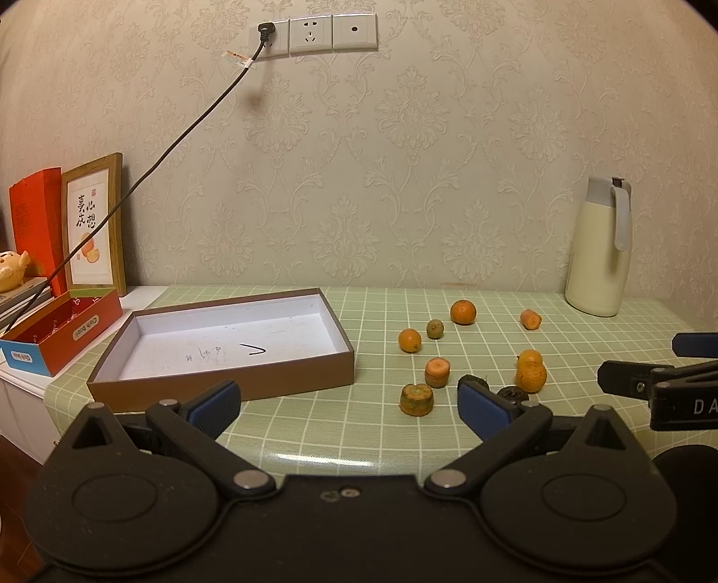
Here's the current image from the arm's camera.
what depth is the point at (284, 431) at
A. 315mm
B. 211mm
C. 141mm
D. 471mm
A
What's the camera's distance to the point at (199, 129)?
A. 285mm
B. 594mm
B
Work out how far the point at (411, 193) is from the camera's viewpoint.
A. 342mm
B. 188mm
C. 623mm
C
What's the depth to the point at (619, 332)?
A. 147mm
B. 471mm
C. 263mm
B
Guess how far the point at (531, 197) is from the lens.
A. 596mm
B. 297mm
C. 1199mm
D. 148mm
A
